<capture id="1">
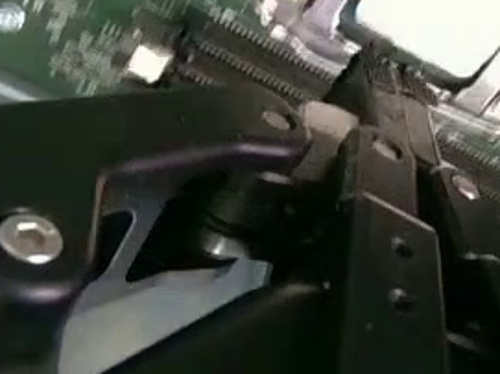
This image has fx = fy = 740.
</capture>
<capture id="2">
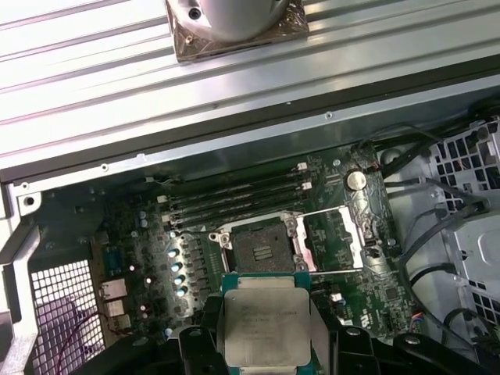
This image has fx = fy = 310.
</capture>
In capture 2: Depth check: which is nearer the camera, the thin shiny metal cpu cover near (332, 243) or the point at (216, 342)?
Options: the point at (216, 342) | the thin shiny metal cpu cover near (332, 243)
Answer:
the point at (216, 342)
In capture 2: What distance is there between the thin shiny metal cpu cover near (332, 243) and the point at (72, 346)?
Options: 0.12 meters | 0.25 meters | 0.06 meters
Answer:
0.25 meters
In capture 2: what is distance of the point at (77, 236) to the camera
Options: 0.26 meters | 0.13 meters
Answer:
0.26 meters
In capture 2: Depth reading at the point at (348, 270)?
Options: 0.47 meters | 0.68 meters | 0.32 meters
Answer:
0.32 meters
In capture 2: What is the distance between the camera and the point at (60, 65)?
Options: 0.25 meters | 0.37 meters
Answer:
0.37 meters
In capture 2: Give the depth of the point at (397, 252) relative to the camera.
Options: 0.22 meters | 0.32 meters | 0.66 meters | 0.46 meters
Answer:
0.32 meters
